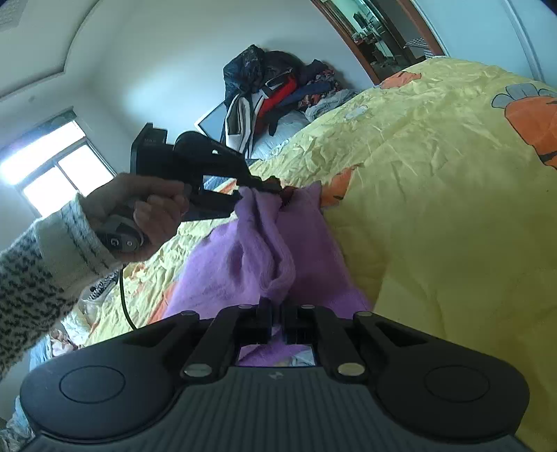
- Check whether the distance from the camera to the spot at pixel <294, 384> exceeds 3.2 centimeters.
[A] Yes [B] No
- A
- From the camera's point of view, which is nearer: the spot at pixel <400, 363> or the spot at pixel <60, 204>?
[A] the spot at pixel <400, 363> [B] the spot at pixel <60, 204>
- A
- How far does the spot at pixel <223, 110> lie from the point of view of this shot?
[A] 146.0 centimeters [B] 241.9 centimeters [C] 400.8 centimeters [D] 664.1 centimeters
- B
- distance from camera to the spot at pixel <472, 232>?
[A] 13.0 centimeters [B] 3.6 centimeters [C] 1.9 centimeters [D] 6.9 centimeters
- A
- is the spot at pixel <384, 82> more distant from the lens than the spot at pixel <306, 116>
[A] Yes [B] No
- B
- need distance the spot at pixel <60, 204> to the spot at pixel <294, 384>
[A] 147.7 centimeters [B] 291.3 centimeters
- B
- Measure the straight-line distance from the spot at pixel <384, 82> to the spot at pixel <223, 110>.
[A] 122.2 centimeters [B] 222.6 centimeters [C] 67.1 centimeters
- B
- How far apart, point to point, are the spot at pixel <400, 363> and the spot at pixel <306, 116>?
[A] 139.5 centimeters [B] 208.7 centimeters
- B
